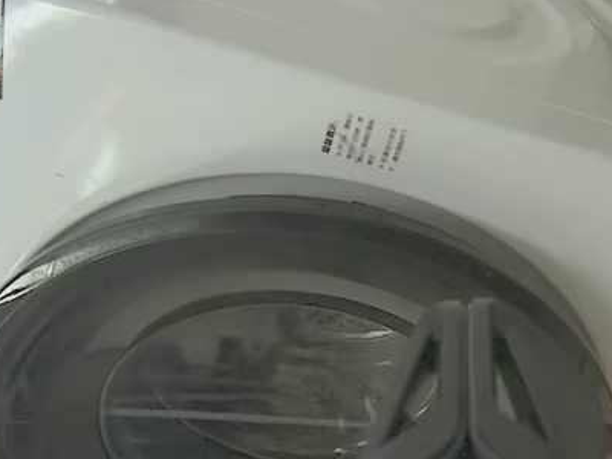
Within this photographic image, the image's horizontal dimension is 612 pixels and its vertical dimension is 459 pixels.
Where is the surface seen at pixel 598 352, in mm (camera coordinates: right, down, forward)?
(196, 83, 484)

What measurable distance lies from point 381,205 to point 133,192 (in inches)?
5.87

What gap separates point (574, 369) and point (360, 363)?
0.147m

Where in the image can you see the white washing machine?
[413,68]

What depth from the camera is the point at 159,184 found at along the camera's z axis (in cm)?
47.5

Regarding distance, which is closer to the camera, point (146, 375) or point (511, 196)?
point (511, 196)

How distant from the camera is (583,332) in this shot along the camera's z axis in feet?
1.519

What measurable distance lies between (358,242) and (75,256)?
16.3 cm

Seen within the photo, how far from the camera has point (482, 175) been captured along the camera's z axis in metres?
0.444

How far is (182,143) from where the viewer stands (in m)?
0.462

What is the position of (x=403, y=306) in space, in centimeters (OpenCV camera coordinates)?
(5.7, 4.6, 45.3)

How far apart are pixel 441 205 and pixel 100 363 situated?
0.240 meters

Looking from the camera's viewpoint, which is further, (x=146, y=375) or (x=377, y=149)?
(x=146, y=375)

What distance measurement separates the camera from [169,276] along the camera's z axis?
0.467 m

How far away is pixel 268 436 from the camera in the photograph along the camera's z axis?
574mm

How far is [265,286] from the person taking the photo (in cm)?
47.1

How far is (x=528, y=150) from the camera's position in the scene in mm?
434
